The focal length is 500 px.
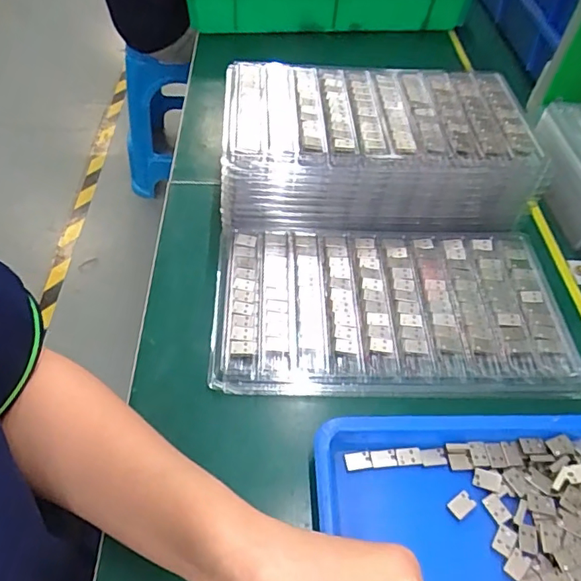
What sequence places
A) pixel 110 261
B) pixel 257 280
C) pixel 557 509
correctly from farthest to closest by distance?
pixel 110 261
pixel 257 280
pixel 557 509

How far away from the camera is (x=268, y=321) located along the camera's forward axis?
412mm

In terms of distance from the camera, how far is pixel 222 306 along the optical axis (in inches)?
16.79

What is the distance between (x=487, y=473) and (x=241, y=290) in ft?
0.771

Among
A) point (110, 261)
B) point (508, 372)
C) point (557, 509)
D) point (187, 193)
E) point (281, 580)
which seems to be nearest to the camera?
point (281, 580)

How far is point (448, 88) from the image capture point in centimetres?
51.0

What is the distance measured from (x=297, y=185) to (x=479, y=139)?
17.9cm

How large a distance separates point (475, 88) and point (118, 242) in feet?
4.395

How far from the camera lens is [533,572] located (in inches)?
12.42

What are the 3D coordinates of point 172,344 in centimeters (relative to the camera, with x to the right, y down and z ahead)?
(-9.8, 4.5, 41.2)

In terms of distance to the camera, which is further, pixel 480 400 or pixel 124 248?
pixel 124 248

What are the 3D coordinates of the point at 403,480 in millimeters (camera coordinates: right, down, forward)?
(80, 134, 351)

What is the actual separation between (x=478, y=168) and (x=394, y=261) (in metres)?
0.111

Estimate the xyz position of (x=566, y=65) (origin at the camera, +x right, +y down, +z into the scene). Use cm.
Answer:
(30.7, -25.0, 55.5)

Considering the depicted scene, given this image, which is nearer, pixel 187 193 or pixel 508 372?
pixel 508 372

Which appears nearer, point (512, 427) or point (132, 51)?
point (512, 427)

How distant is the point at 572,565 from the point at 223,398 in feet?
0.850

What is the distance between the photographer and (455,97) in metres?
0.504

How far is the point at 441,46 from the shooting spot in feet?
2.720

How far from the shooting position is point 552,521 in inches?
13.09

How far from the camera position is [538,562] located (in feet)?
1.046

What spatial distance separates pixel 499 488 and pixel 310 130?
333mm

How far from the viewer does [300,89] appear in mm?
496
